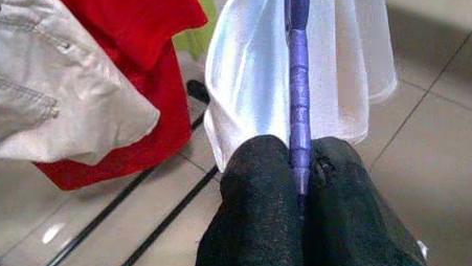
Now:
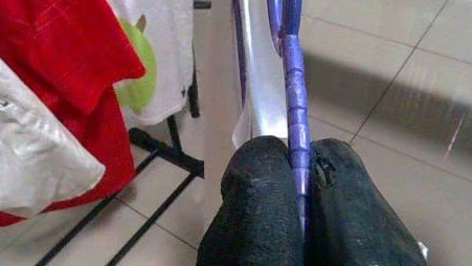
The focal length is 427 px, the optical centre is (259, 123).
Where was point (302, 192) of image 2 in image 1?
on the gripper
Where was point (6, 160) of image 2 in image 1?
[70, 106]
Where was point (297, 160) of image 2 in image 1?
on the gripper
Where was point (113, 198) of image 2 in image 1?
[173, 152]
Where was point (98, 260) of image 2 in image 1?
[161, 208]
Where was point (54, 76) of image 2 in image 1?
[114, 24]
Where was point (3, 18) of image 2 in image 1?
out of view
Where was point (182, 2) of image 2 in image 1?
out of view
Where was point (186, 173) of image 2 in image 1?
hidden
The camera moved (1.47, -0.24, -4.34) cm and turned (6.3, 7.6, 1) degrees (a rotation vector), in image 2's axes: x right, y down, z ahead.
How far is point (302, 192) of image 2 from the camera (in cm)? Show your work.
Match in image 1: it moves with the camera, so can't triangulate
Depth by eye ≈ 7.4 cm
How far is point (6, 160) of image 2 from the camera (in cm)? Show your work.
Match in image 1: (70, 106)
Lens distortion: small
Without the rotation = (70, 106) rotated by (-6.3, -7.6, -1) degrees = (-3, 158)
Disparity in x = -3 − 6 = -9 px, too small to triangulate
Depth by eye ≈ 58.6 cm
